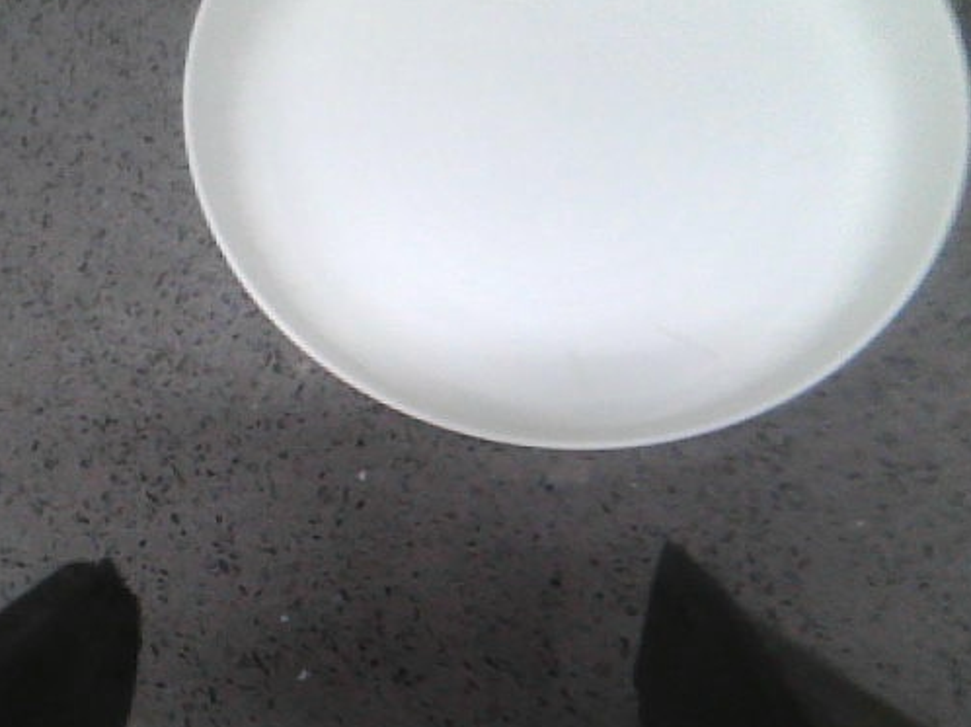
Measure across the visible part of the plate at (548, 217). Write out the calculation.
True size ≈ 17.1 cm
Edges: (207, 220), (950, 220)
Size in pixels = 950 − 207 = 743 px
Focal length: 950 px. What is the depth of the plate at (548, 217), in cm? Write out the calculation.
Depth = focal length × true size ÷ size in pixels = 950 × 17.1 ÷ 743 = 21.9 cm
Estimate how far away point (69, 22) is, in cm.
27.0
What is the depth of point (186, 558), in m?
0.224
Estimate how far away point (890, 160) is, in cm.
23.9
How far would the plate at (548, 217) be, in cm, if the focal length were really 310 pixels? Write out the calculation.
Depth = focal length × true size ÷ size in pixels = 310 × 17.1 ÷ 743 = 7.1 cm
